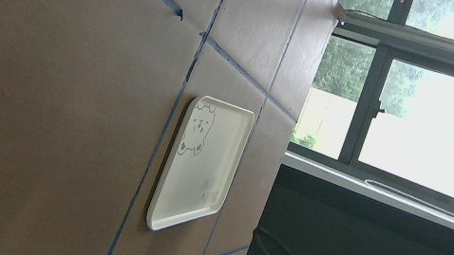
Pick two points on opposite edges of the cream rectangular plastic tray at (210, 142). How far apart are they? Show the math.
Actual span ≈ 22.7 cm
Edges: (179, 223), (225, 103)
Apparent span = sqrt((225 - 179)^2 + (223 - 103)^2) = 129 px
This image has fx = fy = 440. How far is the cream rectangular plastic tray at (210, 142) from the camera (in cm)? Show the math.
Depth = focal length * actual span / apparent span = 440 * 22.7 / 129 = 77.4 cm
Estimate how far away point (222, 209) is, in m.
1.00
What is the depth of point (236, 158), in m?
0.96
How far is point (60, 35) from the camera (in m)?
0.41
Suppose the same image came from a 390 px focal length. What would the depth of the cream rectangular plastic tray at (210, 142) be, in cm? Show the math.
Depth = focal length * actual span / apparent span = 390 * 22.7 / 129 = 68.6 cm
